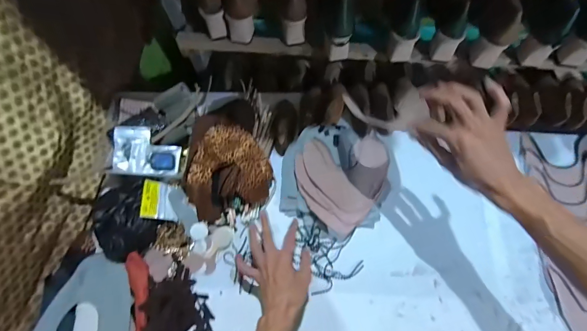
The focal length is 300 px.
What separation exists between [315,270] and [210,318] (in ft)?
0.733

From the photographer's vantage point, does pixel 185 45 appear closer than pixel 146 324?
No

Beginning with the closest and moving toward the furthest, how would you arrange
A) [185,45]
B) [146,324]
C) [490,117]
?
1. [490,117]
2. [146,324]
3. [185,45]

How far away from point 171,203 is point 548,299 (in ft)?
2.499

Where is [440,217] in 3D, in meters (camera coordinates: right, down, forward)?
(0.307, 0.108, 0.638)

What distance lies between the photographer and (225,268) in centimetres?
61.9

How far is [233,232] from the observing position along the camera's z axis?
0.640 m

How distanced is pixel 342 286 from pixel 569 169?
0.568 metres

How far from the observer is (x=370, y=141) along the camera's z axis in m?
0.673

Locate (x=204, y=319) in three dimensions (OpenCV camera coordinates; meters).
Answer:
(-0.172, 0.296, 0.587)

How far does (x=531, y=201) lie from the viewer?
1.208 feet

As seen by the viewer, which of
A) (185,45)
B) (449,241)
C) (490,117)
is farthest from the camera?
(185,45)

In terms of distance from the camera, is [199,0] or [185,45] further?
[185,45]

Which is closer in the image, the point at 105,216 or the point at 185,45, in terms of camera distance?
the point at 105,216

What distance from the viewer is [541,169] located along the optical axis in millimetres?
675

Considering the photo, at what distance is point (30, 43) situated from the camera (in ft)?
1.715

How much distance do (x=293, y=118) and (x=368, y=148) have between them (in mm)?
189

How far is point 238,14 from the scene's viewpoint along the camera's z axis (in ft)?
2.000

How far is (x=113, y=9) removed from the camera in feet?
2.479

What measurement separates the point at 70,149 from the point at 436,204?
789 mm

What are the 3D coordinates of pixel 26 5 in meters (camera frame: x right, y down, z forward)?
(-0.450, -0.270, 0.513)

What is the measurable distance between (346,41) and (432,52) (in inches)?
7.97

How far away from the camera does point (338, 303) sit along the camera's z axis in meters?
0.593
